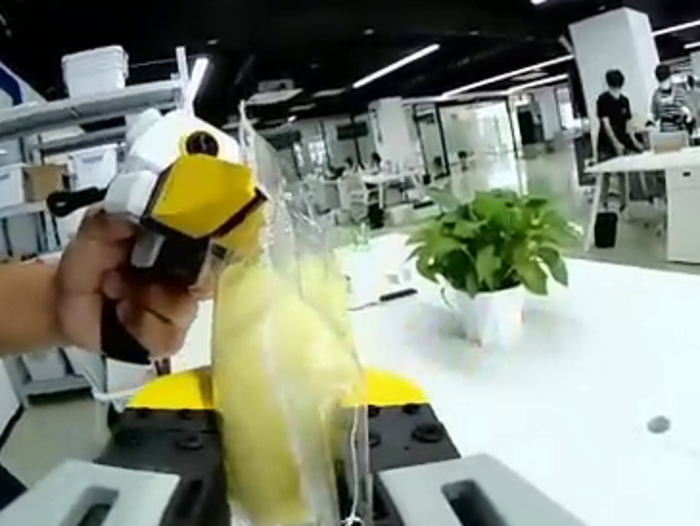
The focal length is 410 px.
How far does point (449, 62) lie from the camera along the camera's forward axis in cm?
537.1

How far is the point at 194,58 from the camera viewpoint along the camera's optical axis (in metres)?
3.687

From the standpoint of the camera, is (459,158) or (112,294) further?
(459,158)

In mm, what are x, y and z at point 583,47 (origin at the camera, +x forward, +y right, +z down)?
(4284, 3370, -2677)

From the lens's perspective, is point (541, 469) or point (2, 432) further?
point (2, 432)

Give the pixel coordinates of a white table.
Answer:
(660, 400)

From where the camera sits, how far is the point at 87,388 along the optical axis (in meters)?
2.139

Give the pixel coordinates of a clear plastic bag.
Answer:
(311, 227)

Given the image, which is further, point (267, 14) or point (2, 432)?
point (267, 14)

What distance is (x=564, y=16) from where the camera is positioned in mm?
4252

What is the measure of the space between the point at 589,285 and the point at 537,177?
5.173 m

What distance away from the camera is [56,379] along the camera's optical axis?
6.576 ft

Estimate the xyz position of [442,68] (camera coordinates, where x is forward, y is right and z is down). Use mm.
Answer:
(5431, 1471, -2811)

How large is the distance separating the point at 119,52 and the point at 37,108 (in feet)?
2.170

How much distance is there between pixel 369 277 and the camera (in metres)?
1.437

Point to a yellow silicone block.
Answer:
(273, 381)

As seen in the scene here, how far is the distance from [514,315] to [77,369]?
240.2cm

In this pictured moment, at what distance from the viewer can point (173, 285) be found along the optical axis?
0.685ft

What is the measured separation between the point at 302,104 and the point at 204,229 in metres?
6.039

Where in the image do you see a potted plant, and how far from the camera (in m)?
[491,252], 0.713 m

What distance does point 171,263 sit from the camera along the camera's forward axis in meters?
0.167
